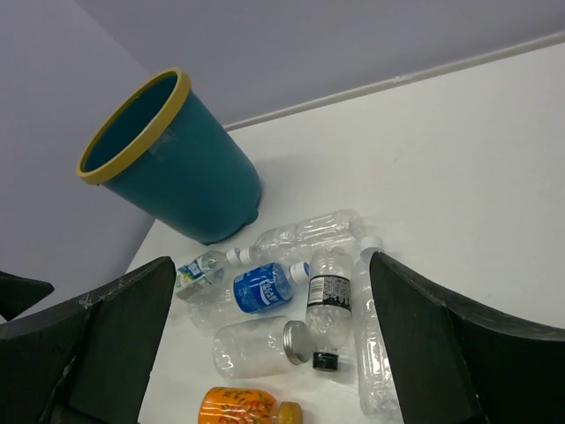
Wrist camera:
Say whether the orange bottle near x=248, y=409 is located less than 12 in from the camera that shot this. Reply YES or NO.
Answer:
NO
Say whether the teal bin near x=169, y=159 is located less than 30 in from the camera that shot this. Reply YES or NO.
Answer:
YES
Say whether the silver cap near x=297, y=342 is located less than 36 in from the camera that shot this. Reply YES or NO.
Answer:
YES
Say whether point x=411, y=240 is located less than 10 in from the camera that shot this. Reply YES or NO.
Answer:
NO
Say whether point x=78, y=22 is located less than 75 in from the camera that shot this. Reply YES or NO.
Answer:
YES
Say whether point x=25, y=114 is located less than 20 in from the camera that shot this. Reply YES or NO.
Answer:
NO
